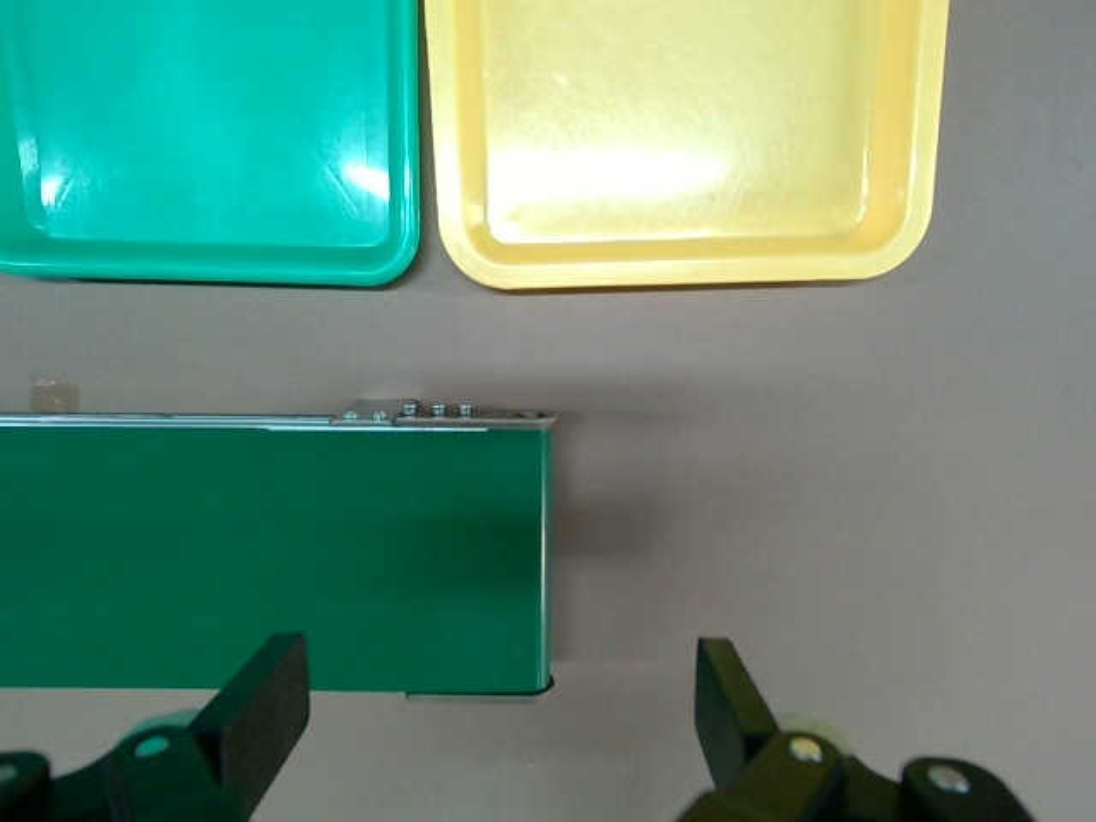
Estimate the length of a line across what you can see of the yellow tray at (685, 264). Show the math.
True size ≈ 26.6 cm
Edges: (434, 145), (937, 145)
Size in the image = 937 - 434 = 503 px
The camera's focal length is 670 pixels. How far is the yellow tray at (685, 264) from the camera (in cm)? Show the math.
Distance = focal length · true size / size in the image = 670 · 26.6 / 503 = 35.4 cm
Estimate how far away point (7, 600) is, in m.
0.35
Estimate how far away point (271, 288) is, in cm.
39.1
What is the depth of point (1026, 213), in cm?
37.8
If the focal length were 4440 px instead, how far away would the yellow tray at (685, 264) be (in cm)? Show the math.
Distance = focal length · true size / size in the image = 4440 · 26.6 / 503 = 234.8 cm
